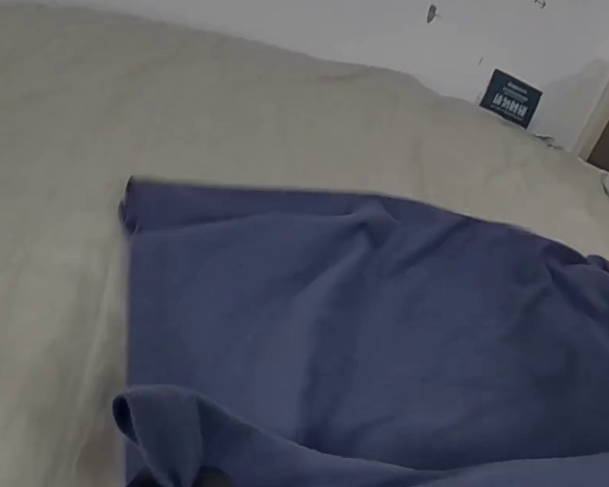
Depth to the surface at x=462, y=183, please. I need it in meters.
Roughly 0.597 m.
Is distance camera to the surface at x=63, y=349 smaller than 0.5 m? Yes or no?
yes
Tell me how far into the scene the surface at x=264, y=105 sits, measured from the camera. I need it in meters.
0.574 m.
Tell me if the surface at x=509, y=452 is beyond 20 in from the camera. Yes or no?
no
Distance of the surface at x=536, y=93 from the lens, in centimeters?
Looks like 111.2 cm.
